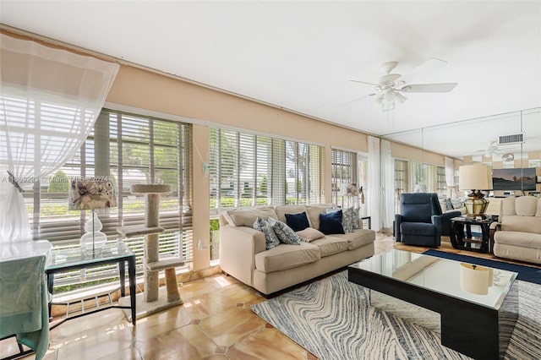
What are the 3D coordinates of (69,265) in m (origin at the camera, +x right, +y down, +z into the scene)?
(-1.52, 0.65, 1.88)

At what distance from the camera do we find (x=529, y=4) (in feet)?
6.28

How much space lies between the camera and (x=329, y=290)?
2826 millimetres

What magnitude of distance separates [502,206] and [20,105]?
6.75 m

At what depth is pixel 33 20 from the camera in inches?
83.4

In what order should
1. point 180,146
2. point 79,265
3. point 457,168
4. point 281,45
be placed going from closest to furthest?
point 79,265, point 281,45, point 180,146, point 457,168

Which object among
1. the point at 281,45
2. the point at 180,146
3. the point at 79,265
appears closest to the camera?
the point at 79,265

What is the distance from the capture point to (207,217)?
3441 mm

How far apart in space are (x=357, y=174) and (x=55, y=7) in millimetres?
5870

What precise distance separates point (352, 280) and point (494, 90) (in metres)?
3.49

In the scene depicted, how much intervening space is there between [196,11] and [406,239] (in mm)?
5194

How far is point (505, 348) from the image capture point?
1734 millimetres

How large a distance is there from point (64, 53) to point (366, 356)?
12.1 ft

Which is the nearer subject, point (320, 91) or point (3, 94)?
point (3, 94)

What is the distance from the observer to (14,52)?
85.9 inches

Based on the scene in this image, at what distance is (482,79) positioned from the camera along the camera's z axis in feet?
10.5

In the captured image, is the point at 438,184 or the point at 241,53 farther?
the point at 438,184

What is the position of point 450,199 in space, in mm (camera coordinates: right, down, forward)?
(4038, 447, 5586)

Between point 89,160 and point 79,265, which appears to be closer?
point 79,265

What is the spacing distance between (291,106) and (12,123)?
137 inches

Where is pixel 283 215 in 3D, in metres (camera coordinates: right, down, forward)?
(0.20, 0.54, 3.73)

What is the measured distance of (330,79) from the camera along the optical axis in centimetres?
324

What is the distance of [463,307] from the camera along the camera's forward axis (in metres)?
1.75
